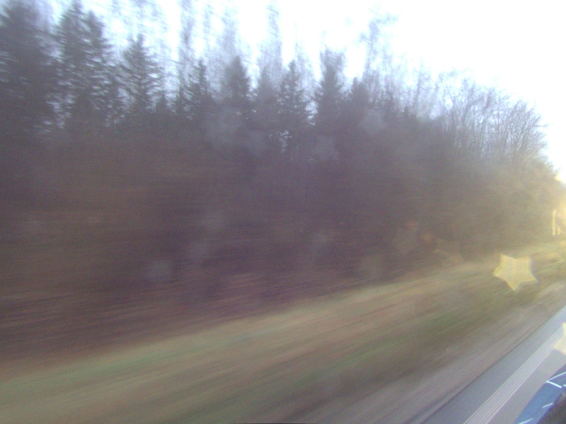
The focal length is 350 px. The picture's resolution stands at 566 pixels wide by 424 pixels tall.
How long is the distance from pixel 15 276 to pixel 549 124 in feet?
224

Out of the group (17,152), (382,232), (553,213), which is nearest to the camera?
(17,152)

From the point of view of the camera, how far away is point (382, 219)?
1211 cm

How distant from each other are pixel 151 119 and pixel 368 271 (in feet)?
30.3

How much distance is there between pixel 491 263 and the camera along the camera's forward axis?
995 centimetres

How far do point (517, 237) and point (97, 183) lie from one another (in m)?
20.6

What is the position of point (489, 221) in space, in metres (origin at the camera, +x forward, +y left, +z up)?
(18.73, -10.84, -0.48)

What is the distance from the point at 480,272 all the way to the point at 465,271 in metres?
0.38

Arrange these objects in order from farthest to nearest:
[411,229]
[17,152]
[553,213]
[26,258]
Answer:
[553,213] > [411,229] > [17,152] > [26,258]

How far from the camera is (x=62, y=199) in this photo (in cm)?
571

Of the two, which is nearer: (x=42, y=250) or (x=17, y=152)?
(x=42, y=250)

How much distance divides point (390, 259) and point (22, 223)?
1064 cm

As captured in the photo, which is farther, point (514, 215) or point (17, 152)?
point (514, 215)

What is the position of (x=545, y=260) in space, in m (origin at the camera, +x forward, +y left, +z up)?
(10.40, -7.64, -1.35)

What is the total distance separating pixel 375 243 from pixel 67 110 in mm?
9084

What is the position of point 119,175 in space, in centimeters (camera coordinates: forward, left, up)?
(671, 317, 69)

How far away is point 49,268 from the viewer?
5189mm

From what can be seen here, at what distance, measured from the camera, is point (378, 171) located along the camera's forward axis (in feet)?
34.1

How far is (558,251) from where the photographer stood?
12.6 m

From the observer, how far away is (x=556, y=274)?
8.44 m

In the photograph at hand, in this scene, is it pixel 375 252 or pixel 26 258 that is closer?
pixel 26 258

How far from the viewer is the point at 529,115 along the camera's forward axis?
172 ft

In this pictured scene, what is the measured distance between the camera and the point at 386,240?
12454 millimetres
